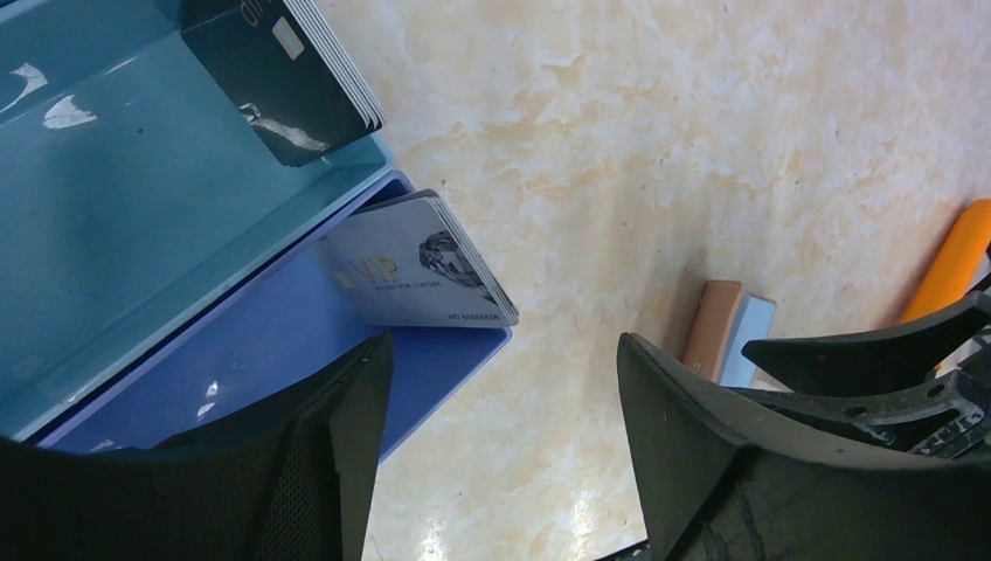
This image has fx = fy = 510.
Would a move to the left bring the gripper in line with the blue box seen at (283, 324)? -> Yes
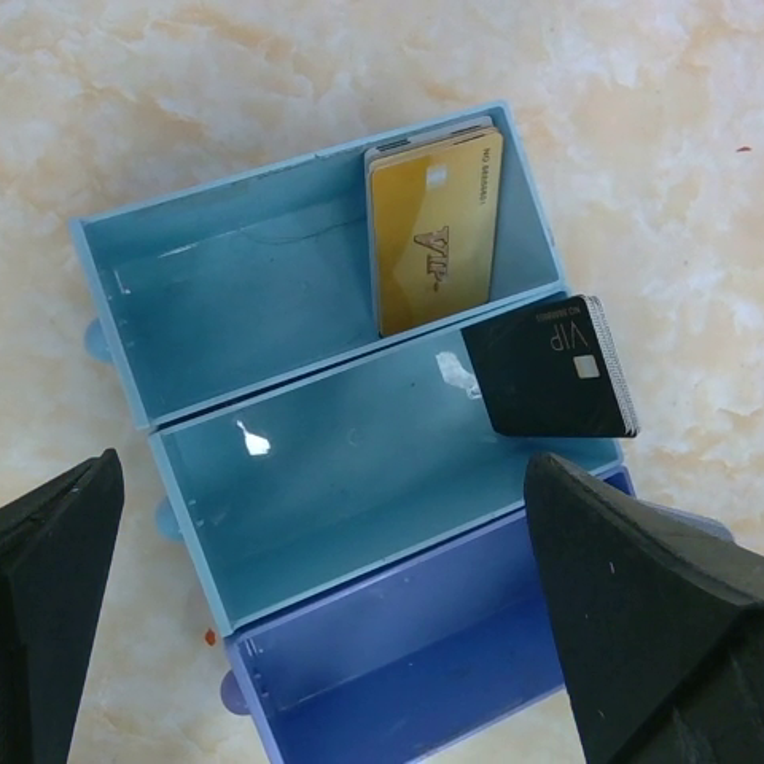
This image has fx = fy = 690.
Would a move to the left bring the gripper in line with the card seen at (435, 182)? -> No
